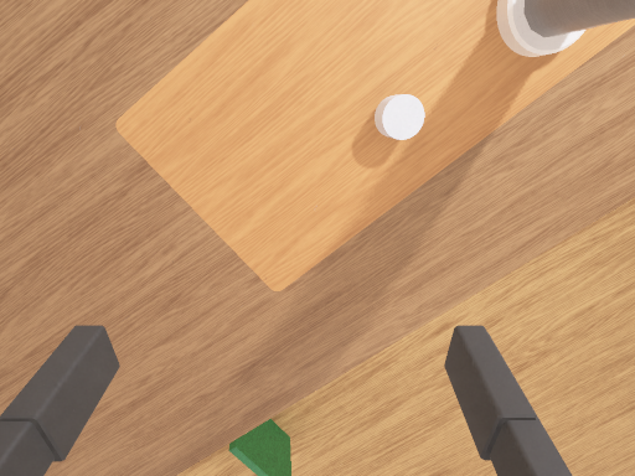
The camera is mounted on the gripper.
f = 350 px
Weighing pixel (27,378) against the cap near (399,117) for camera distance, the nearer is the cap near (399,117).
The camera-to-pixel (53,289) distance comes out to 38.5 cm.
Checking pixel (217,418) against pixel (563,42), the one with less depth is pixel (563,42).
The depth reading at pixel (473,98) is 36.2 cm.
